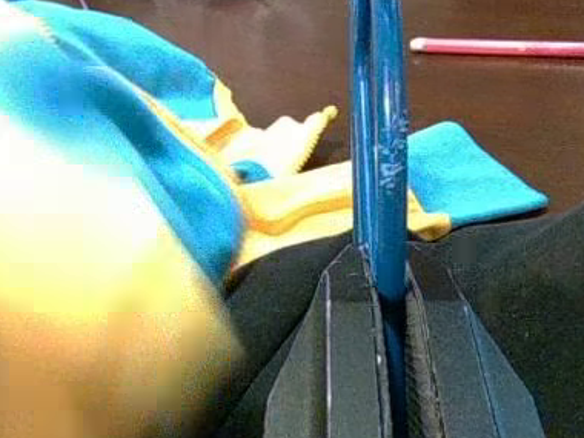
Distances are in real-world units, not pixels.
Input: distance between the point at 252,88 and the point at 271,100?
Output: It comes to 0.028 m.
Input: Give the depth of the point at 358,265 relative to the camera.
Output: 0.094 m from the camera.
Input: What's the range from the camera to the point at 549,331?
Output: Approximately 0.158 m.
Input: So how far away from us is the point at 409,311 in this picture?
Output: 0.086 m.
Input: Judging by depth only, is the point at 271,100 nearer to the viewer than the point at 306,172? Return a boolean.
Output: false
